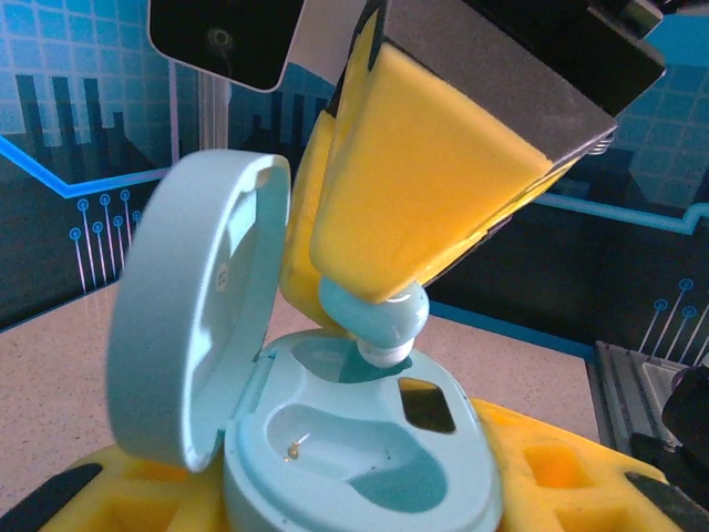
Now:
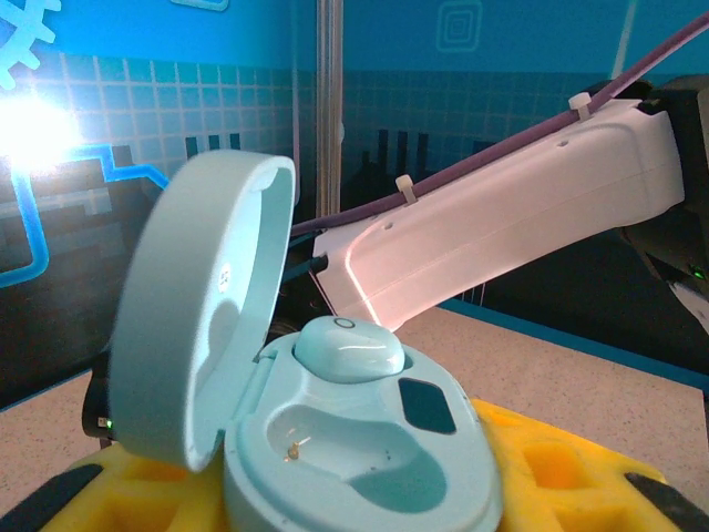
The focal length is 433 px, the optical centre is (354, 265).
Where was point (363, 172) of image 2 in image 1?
[254, 139]
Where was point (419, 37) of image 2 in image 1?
out of view
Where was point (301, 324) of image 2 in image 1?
hidden
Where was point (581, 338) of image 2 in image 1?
[478, 315]
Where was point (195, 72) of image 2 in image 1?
out of view
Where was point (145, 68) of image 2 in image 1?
out of view
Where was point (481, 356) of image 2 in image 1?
hidden
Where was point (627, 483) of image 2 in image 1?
on the gripper
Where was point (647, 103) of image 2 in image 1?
moved
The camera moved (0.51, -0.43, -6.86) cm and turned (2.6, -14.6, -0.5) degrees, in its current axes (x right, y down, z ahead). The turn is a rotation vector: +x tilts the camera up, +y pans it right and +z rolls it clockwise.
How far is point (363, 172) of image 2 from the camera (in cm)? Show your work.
Match in image 1: (254, 139)
Lens distortion: small
Corrected for the turn = (254, 139) rotated by (-2.6, 14.6, 0.5) degrees = (368, 163)
Parallax in y = 163 - 172 = -9 px, too small to triangulate
Depth by eye ≈ 88.9 cm
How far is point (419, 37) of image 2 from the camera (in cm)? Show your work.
Match in image 1: out of view, so can't triangulate
Depth by eye ≈ 74.2 cm
